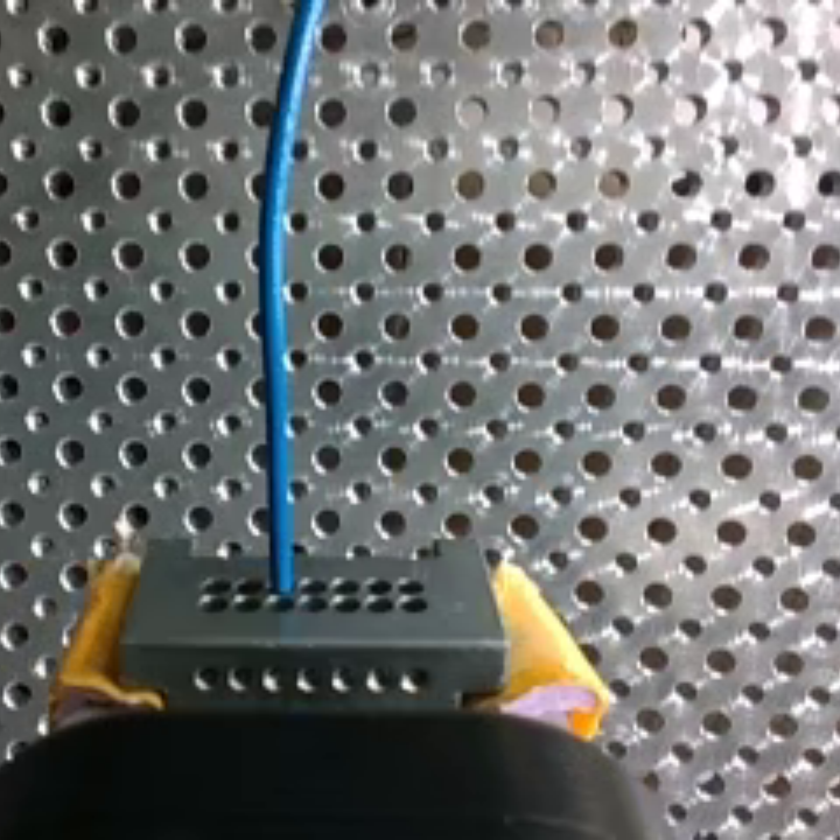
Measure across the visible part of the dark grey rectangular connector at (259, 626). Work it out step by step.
Actual size ≈ 3.9 cm
Endpoints: (127, 626), (502, 626)
Size in pixels = 502 - 127 = 375 px
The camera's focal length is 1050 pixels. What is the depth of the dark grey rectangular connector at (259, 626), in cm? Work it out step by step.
Depth = focal length × actual size / size in pixels = 1050 × 3.9 / 375 = 10.9 cm
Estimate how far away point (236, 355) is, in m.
0.32
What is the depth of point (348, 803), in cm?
7.5
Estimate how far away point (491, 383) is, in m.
0.31
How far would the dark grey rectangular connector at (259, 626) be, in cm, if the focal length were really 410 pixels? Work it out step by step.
Depth = focal length × actual size / size in pixels = 410 × 3.9 / 375 = 4.3 cm
